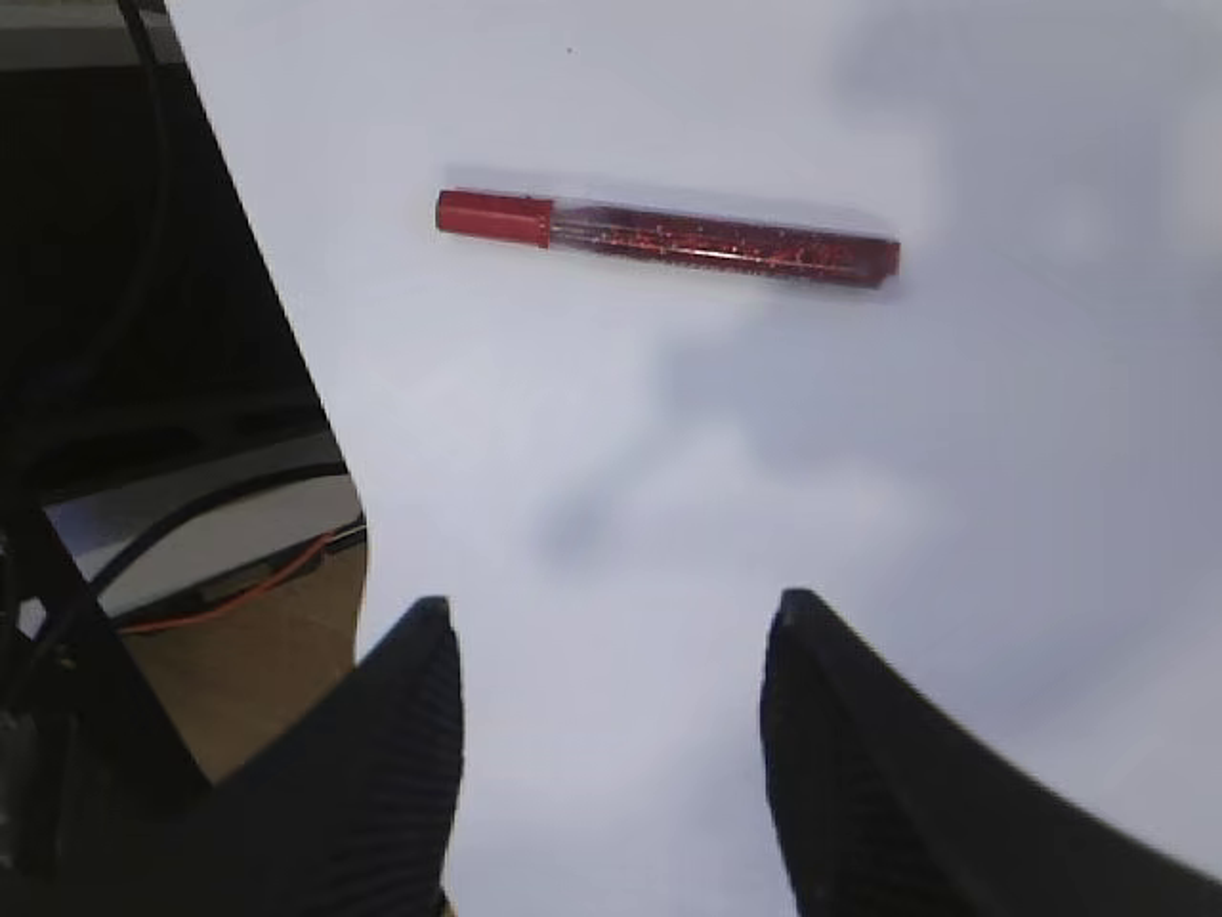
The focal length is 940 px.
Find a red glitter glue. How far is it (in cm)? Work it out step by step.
Position in the image: (671, 234)
Opposite edges: (435, 209), (898, 265)
Apparent size = √((898 − 435)² + (265 − 209)²) = 466 px
Physical size ≈ 13.0 cm
Distance from the camera = focal length × physical size / apparent size = 940 × 13.0 / 466 = 26.2 cm
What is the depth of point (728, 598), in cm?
28.7
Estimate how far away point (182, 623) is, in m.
1.01
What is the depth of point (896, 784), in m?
0.08
